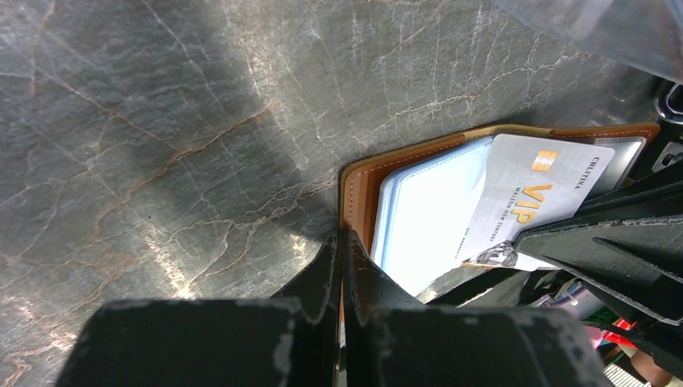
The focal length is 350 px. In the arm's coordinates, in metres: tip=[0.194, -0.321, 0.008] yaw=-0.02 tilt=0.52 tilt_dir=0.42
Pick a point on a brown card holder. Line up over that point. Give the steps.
Brown card holder: at (363, 175)
Going straight down, the gripper lands at: (339, 233)
Gap right in the image ~ 0.008 m
Gap up in the image ~ 0.030 m
Image right, in the arm's axes = (cos(yaw), sin(yaw)) = (cos(-0.02), sin(-0.02)) = (1.000, -0.020)
Image up, in the arm's axes = (-sin(yaw), cos(yaw)) = (0.020, 1.000)
Move = gap right * image right + gap up * image up = 0.008 * (1.000, -0.020) + 0.030 * (0.020, 1.000) = (0.009, 0.030) m
Target = tip + move = (0.194, -0.321) + (0.009, 0.030) = (0.203, -0.291) m
Length of the move = sqrt(0.009**2 + 0.030**2) = 0.031 m
Lined up to begin with (within 0.02 m)? 0.031 >= 0.02, so no
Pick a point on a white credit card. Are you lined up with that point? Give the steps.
White credit card: at (544, 171)
Going straight down, the gripper lands at: (339, 233)
Gap right in the image ~ 0.097 m
Gap up in the image ~ 0.015 m
Image right, in the arm's axes = (cos(yaw), sin(yaw)) = (cos(-0.02), sin(-0.02)) = (1.000, -0.020)
Image up, in the arm's axes = (-sin(yaw), cos(yaw)) = (0.020, 1.000)
Move = gap right * image right + gap up * image up = 0.097 * (1.000, -0.020) + 0.015 * (0.020, 1.000) = (0.097, 0.013) m
Target = tip + move = (0.194, -0.321) + (0.097, 0.013) = (0.291, -0.308) m
Length of the move = sqrt(0.097**2 + 0.013**2) = 0.098 m
Lined up (within 0.02 m)? 0.098 >= 0.02, so no
